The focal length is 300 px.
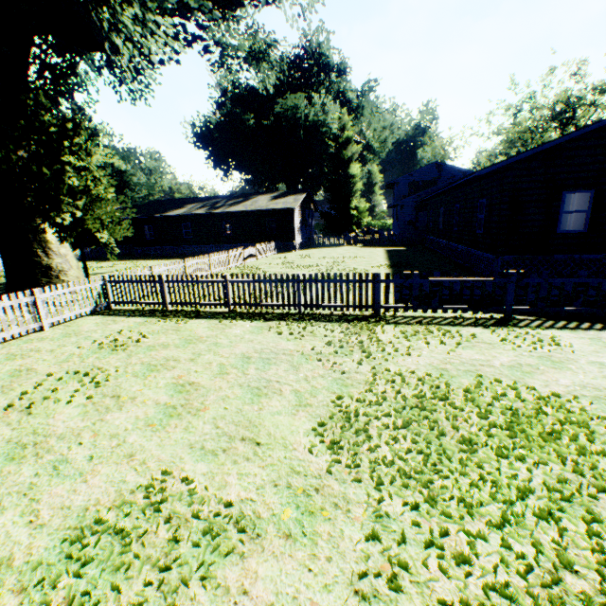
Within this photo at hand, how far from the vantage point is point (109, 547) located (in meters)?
2.72

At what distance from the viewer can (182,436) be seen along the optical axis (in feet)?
13.9

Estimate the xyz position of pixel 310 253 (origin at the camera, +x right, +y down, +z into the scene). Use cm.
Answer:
(70, -492, 3002)

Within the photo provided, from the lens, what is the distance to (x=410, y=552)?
2.64 metres

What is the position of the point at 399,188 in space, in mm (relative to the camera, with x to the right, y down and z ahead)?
(13788, -16369, 43469)

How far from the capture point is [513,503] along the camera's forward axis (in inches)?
118

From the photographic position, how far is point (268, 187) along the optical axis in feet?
148

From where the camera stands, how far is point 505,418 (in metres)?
4.25

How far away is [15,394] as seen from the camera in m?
5.62

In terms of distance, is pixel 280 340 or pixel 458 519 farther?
pixel 280 340

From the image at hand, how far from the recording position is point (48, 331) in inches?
363

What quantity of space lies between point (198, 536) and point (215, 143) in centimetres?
4766

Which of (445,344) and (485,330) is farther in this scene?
(485,330)

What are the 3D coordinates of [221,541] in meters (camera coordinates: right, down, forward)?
(-0.76, 2.21, 2.81)

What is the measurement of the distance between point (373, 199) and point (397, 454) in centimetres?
7810

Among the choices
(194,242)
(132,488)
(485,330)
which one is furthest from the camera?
(194,242)

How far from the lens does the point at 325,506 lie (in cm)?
311

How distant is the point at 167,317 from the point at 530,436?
386 inches

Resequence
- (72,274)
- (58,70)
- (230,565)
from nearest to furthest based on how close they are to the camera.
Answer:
(230,565), (72,274), (58,70)

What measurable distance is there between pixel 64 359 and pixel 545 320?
12196mm

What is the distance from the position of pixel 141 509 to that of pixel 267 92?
54387 millimetres

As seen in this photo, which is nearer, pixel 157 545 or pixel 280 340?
pixel 157 545

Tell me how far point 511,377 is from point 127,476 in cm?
612
